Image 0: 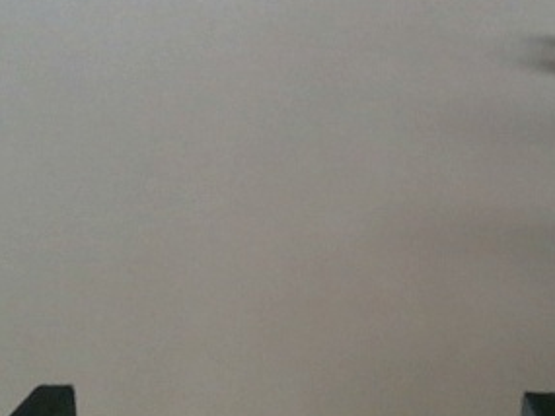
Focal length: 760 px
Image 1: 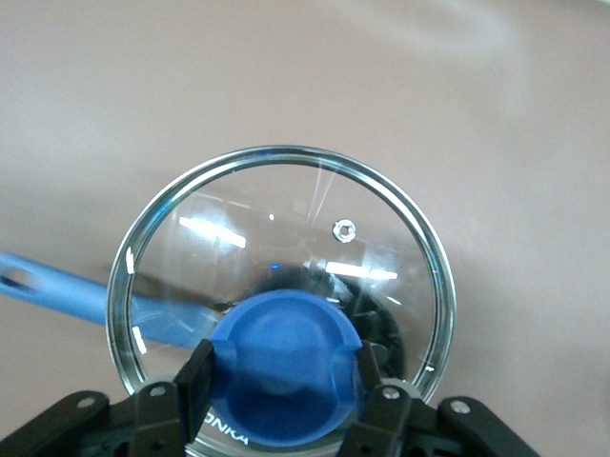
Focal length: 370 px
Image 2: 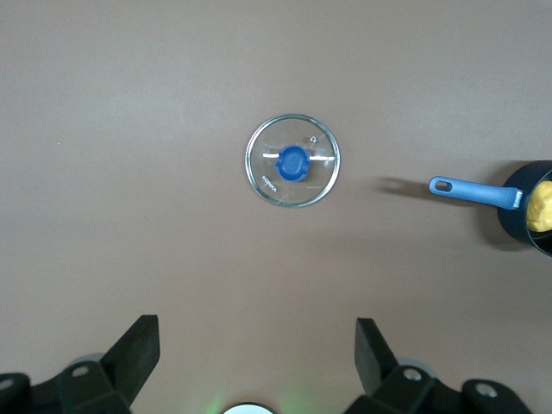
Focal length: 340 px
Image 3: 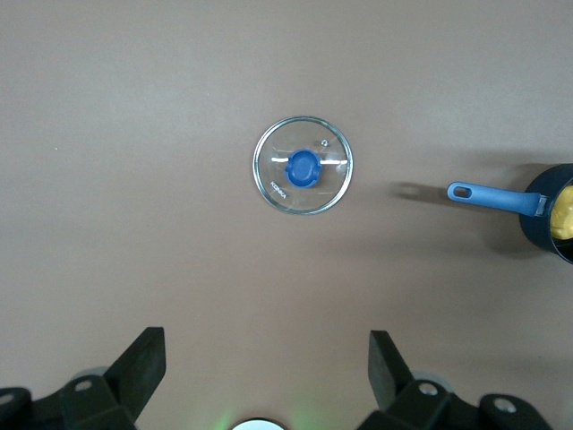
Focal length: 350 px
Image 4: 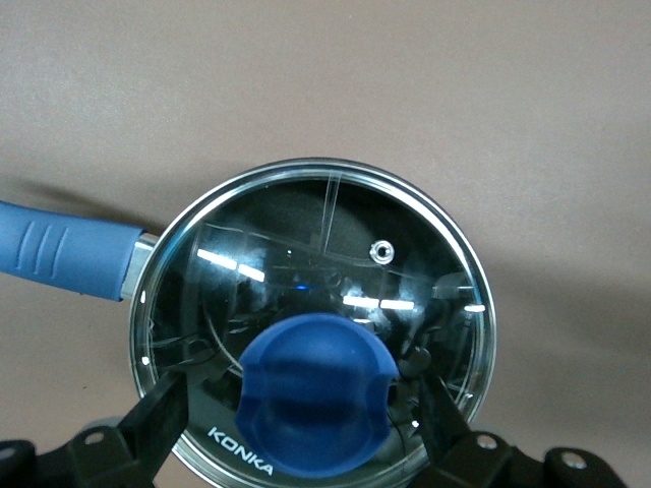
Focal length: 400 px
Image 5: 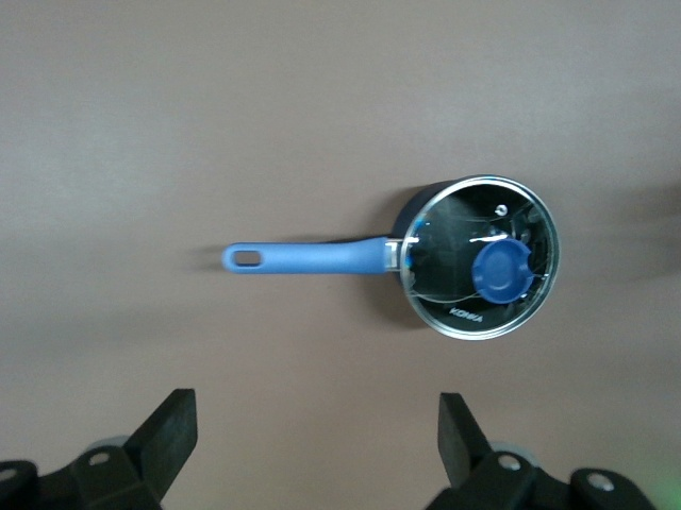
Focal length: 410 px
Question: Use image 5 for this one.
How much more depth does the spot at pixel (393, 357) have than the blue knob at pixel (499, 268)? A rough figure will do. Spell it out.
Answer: One hundred forty-five millimetres

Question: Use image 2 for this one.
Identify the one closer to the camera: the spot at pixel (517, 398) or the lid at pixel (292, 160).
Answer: The spot at pixel (517, 398)

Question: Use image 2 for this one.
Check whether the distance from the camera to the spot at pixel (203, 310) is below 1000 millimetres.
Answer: Yes

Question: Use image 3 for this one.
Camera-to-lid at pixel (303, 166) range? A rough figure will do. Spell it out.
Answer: Five hundred fifty-one millimetres

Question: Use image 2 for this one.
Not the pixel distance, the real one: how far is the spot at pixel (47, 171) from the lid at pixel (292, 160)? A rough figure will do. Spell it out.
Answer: Four hundred sixty-six millimetres

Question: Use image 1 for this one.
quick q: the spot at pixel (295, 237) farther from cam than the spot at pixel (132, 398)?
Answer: Yes

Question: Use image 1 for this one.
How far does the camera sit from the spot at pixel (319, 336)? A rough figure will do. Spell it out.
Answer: One hundred thirty-eight millimetres

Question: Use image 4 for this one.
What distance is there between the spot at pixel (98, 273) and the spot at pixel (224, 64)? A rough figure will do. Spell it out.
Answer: One hundred forty-nine millimetres

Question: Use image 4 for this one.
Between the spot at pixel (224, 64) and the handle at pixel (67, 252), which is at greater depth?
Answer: The spot at pixel (224, 64)

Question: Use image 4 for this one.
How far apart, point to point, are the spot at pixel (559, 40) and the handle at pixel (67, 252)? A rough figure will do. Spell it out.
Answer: Three hundred ten millimetres

